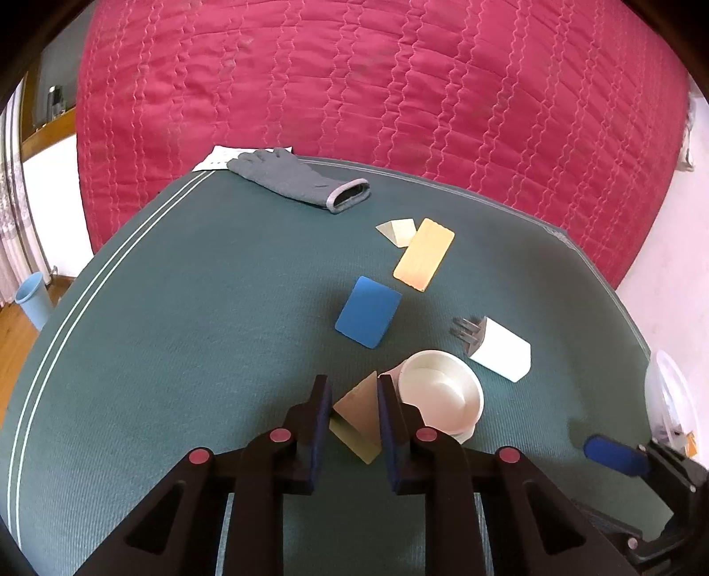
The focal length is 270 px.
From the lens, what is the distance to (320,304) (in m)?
0.187

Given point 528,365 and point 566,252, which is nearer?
point 528,365

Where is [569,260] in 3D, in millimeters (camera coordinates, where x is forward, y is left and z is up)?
(378, -387, 92)

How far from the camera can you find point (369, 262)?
0.231 metres

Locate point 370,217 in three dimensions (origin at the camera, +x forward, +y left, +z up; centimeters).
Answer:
(29.0, -1.7, 10.3)

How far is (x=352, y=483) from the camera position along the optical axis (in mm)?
111

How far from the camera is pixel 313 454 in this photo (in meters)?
0.075

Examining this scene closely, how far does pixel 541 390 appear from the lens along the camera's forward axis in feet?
0.554

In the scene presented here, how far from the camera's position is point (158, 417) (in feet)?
0.353

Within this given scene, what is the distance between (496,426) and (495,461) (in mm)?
93

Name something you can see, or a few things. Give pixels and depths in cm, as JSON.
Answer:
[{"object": "brown wedge", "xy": [356, 406], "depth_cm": 12.1}]

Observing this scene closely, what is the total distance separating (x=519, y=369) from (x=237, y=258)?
0.742 ft

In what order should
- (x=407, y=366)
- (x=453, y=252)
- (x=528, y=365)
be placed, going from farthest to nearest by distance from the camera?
(x=453, y=252) → (x=528, y=365) → (x=407, y=366)

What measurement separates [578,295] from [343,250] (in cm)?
33.5

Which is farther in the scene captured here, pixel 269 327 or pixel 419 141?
pixel 419 141

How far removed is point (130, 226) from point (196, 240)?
3.93 inches

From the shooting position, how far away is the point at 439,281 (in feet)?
0.768

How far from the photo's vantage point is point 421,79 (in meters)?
0.332
